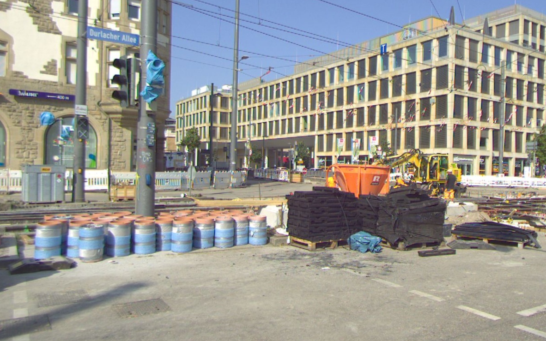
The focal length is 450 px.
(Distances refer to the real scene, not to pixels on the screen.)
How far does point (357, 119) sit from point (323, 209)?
218 ft

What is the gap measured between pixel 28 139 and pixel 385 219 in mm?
22279

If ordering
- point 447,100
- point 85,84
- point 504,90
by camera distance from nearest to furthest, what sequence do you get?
point 85,84
point 447,100
point 504,90

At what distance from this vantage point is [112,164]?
87.9 ft

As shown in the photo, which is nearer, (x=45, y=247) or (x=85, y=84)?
(x=45, y=247)

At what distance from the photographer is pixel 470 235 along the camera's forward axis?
935 cm

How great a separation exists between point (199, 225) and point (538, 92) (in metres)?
73.9

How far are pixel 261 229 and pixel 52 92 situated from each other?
2049 cm

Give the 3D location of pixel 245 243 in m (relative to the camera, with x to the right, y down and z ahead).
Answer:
(-0.48, 1.27, 8.30)

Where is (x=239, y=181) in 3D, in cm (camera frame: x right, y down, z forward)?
(-229, 72, 3288)

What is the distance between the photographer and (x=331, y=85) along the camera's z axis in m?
78.3

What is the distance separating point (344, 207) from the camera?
8482 millimetres

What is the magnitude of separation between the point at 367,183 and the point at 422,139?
174ft

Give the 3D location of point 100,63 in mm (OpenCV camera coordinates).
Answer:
(-9447, -5704, 26156)

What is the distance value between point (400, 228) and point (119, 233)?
4724mm

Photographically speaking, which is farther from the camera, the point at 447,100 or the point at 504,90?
the point at 504,90

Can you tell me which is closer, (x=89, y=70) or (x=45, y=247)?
(x=45, y=247)

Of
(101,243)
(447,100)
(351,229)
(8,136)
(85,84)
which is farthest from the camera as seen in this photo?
(447,100)

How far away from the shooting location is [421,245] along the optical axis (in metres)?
8.16

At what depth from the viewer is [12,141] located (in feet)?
80.5

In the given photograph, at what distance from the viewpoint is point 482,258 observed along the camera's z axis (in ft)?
23.0

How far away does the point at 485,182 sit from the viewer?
41989 mm

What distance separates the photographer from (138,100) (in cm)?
830
